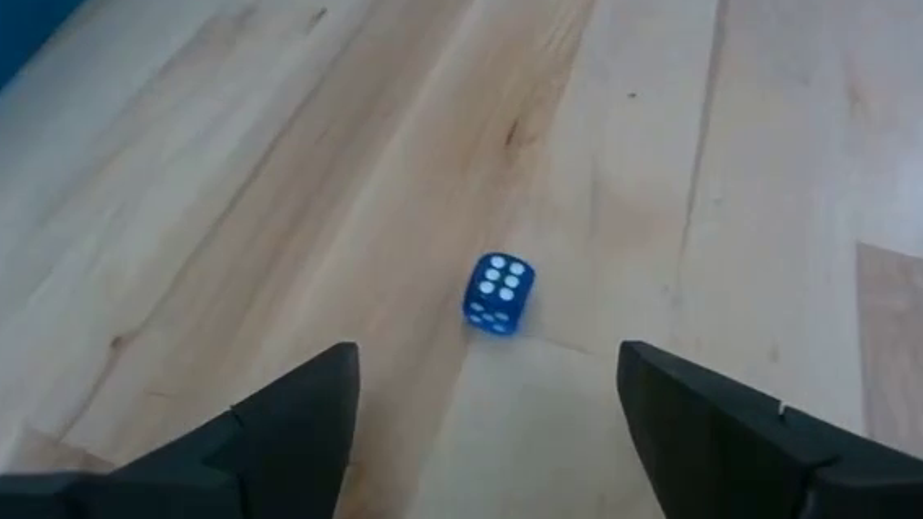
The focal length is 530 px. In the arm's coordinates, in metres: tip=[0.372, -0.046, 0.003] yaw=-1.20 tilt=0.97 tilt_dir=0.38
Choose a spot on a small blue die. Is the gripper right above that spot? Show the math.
Small blue die: at (497, 292)
Going straight down, the gripper lands at: (493, 384)
Error right in the image ≈ 0.001 m
Error up in the image ≈ 0.017 m
Image right, in the arm's axes = (cos(yaw), sin(yaw)) = (cos(-1.20), sin(-1.20)) = (0.362, -0.932)
Image up, in the arm's axes = (-sin(yaw), cos(yaw)) = (0.932, 0.362)
Move = error right × image right + error up × image up = 0.001 × (0.362, -0.932) + 0.017 × (0.932, 0.362) = (0.016, 0.005) m
Goal = tip + move = (0.372, -0.046) + (0.016, 0.005) = (0.388, -0.041) m
Length of the move = √(0.016² + 0.005²) = 0.017 m
Lined up (within 0.02 m)? 0.017 < 0.02, so yes
